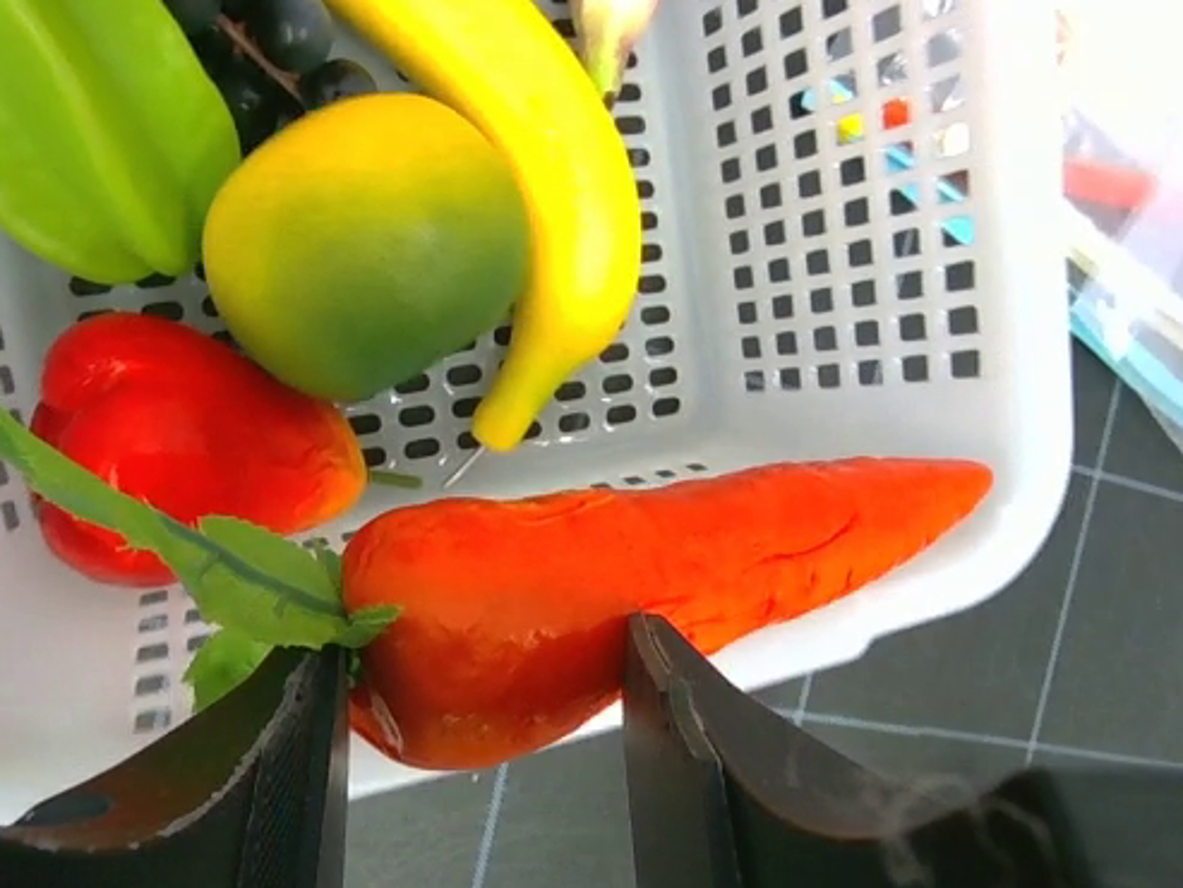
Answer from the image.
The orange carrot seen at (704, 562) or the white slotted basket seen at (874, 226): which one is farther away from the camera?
The white slotted basket.

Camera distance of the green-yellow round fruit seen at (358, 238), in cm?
19.1 centimeters.

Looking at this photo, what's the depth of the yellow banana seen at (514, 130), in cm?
23.4 centimeters.

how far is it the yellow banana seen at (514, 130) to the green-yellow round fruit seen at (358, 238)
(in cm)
6.7 centimeters.

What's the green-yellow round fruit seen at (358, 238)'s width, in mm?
71 millimeters.

